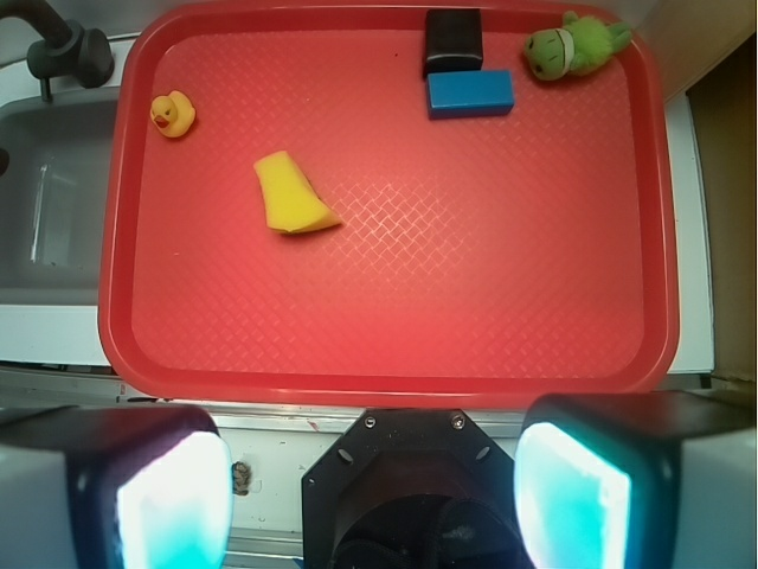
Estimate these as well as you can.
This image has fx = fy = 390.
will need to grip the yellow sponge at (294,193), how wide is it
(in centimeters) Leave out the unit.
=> 3.8
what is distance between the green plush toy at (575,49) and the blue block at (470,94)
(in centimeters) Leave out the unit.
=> 8.1
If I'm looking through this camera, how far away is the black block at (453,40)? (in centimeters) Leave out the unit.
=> 27.5
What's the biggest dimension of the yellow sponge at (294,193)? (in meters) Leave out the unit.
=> 0.062
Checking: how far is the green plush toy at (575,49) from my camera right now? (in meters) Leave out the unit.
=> 0.264
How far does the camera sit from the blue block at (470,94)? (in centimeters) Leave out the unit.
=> 27.9
